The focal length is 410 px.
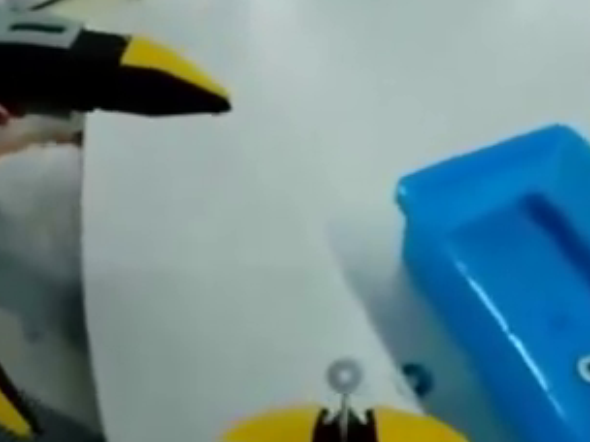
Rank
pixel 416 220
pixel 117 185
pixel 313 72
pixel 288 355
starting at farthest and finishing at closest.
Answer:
pixel 313 72 > pixel 117 185 > pixel 288 355 > pixel 416 220

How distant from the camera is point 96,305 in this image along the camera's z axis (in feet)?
0.701

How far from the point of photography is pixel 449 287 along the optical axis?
165 millimetres

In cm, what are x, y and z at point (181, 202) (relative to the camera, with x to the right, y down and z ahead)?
(-7.3, -1.1, 25.8)

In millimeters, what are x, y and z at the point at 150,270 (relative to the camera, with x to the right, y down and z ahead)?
(-83, 29, 226)

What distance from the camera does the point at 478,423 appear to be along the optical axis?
155 mm

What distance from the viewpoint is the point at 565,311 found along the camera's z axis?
17.9 centimetres

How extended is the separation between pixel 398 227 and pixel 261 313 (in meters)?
0.091

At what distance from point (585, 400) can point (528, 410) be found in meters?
0.050

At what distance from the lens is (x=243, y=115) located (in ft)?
1.022

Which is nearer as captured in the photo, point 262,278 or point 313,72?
point 262,278

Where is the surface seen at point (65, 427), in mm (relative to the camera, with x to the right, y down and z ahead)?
(-128, 112, 179)

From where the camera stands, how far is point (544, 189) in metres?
0.218

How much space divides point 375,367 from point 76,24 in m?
0.199

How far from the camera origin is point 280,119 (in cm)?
30.4

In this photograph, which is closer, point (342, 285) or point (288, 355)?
point (288, 355)

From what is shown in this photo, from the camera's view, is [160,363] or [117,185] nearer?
[160,363]

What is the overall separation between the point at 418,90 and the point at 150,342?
27.2 cm

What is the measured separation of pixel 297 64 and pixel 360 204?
0.577ft

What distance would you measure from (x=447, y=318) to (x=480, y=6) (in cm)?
44.2

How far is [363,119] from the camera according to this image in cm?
29.6

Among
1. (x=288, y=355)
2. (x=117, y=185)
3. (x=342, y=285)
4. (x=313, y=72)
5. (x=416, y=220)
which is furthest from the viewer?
(x=313, y=72)

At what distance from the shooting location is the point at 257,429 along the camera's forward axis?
86 mm
